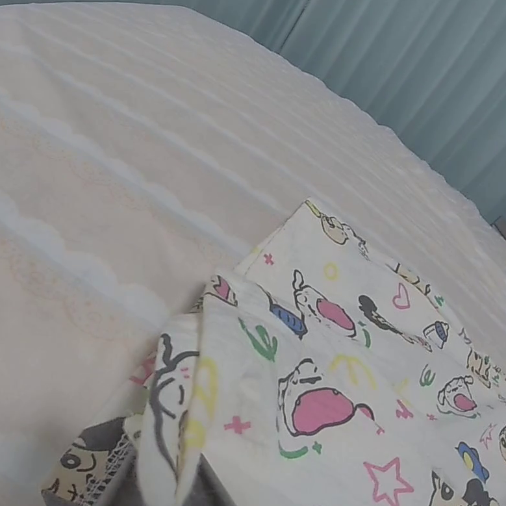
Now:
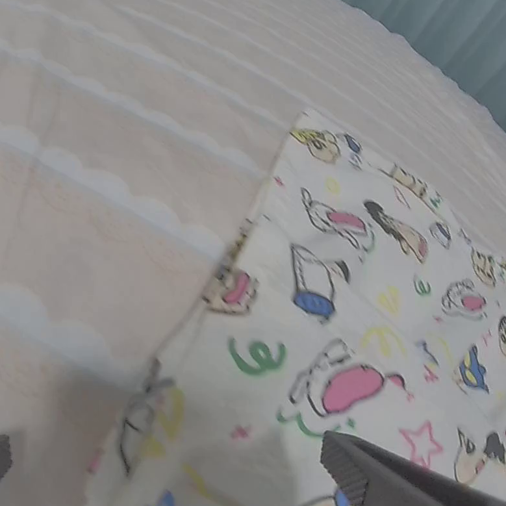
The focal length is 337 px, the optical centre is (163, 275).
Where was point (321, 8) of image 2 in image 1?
[308, 95]
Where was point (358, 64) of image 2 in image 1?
[342, 157]
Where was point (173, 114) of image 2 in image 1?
[57, 226]
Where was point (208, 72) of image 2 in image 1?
[139, 163]
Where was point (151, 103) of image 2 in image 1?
[29, 207]
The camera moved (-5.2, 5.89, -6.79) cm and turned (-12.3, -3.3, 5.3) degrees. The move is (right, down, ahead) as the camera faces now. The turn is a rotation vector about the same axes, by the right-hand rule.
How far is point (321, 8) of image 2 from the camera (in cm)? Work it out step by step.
In image 1: (308, 95)
Lens distortion: too large to triangulate
Estimated depth ≈ 59.5 cm
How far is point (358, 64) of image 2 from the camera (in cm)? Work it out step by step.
In image 1: (342, 157)
Lens distortion: too large to triangulate
Estimated depth ≈ 43.3 cm
